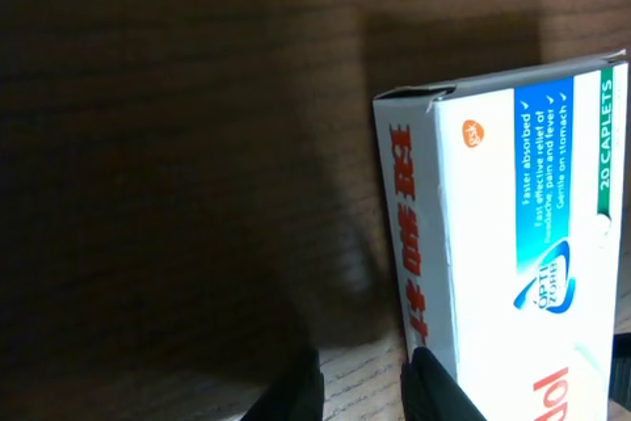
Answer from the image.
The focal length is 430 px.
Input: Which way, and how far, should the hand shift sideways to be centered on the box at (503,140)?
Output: 2.7 centimeters right
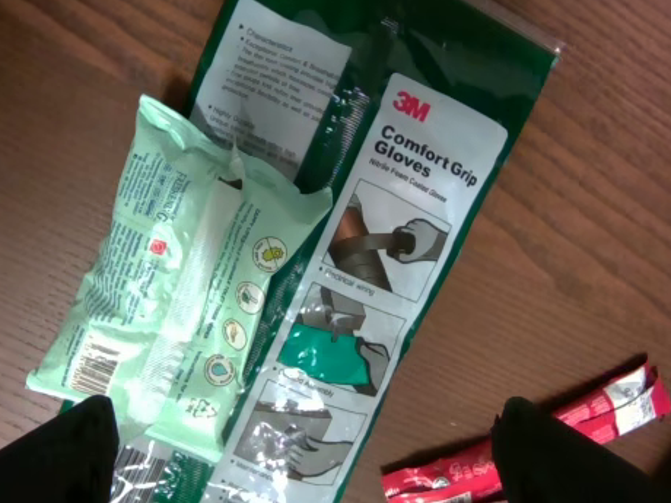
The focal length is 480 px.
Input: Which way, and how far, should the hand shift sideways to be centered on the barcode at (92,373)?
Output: 8.1 centimeters left
